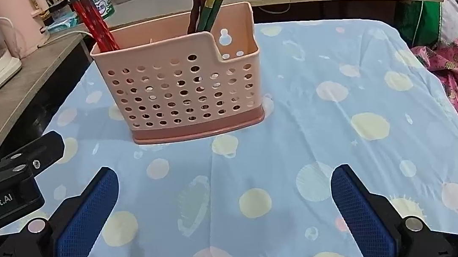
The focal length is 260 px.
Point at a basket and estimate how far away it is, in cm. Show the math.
Pixel: (175, 85)
Endpoints: (110, 90), (259, 62)
Span in pixels = sqrt((259 - 110)**2 + (90 - 62)**2) = 152 px
True span ~ 17.8 cm
Distance = focal length * true span / span in pixels = 260 * 17.8 / 152 = 30.4 cm
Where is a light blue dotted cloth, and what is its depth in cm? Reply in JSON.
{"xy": [226, 254], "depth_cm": 22.2}
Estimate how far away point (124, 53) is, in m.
0.257
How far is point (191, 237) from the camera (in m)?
0.241
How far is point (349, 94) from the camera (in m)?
0.356
